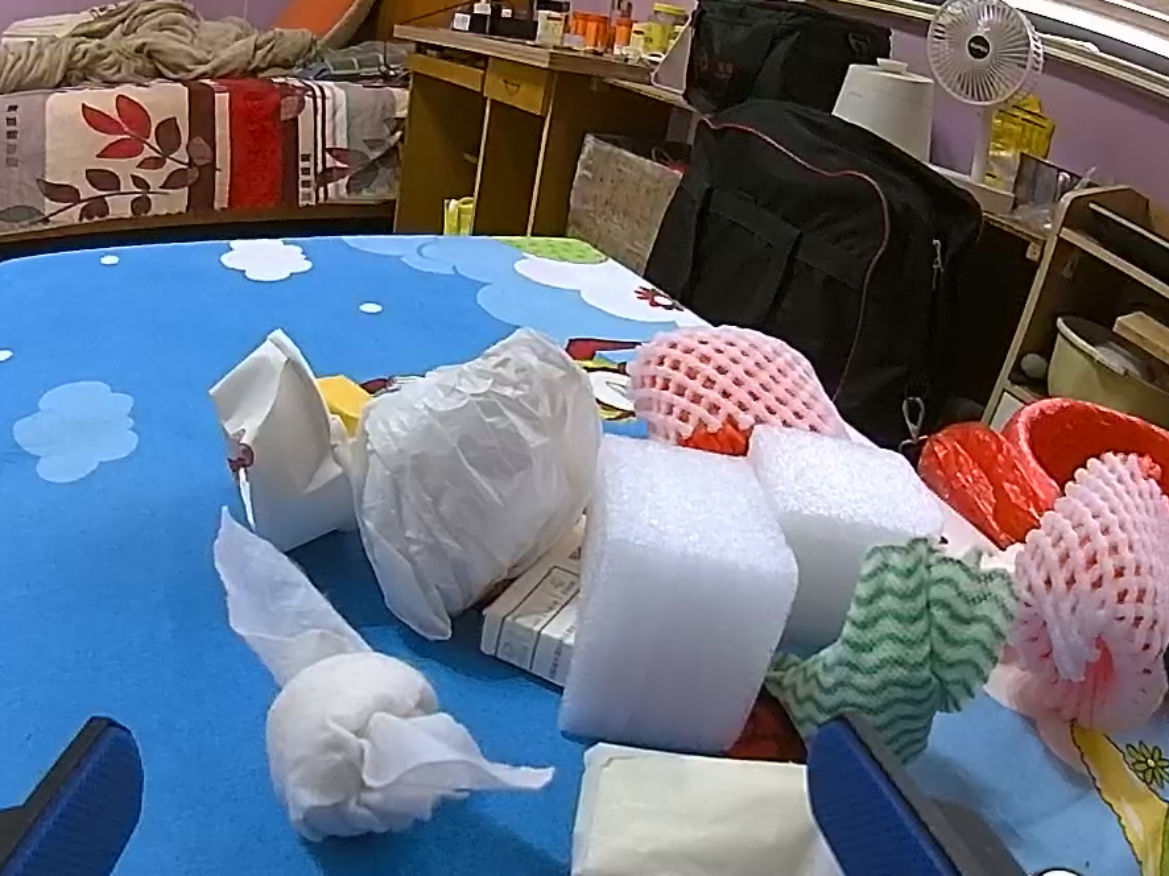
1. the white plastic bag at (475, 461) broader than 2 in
yep
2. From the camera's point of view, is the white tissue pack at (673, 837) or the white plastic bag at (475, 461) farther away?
the white plastic bag
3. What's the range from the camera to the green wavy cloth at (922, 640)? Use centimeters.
about 18.1 cm
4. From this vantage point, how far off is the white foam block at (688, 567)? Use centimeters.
about 19.3 cm
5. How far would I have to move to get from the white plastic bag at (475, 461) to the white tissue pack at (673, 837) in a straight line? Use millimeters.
about 112 mm
